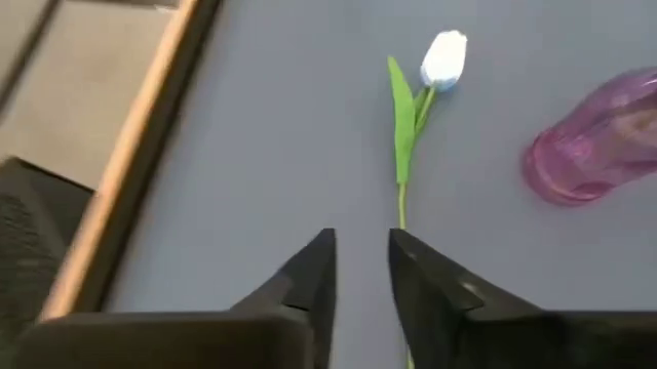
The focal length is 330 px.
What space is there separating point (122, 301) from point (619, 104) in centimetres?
38.0

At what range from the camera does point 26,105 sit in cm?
135.2

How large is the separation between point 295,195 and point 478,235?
0.156m

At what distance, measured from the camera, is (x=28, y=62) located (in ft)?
4.686

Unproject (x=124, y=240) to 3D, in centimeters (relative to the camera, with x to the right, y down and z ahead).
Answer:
(-17.4, 4.4, 27.8)

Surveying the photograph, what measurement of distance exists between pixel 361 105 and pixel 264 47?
123 millimetres

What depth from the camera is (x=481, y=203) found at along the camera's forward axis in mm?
277

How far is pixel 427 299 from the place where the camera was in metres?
0.073

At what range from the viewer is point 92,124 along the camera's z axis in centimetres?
129.7

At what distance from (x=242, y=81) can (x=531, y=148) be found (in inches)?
10.90

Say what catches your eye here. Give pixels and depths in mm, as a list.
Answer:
- white tulip (442, 58): 304 mm

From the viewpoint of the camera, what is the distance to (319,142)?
305 millimetres

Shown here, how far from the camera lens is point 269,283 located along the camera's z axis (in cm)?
6.9

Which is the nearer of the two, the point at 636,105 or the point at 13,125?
the point at 636,105

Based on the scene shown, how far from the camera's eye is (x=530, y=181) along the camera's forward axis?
0.280 metres

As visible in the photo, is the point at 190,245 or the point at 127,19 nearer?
the point at 190,245

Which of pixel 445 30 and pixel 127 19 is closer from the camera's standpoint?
pixel 445 30

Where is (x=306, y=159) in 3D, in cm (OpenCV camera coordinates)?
(-2.3, -2.6, 30.1)
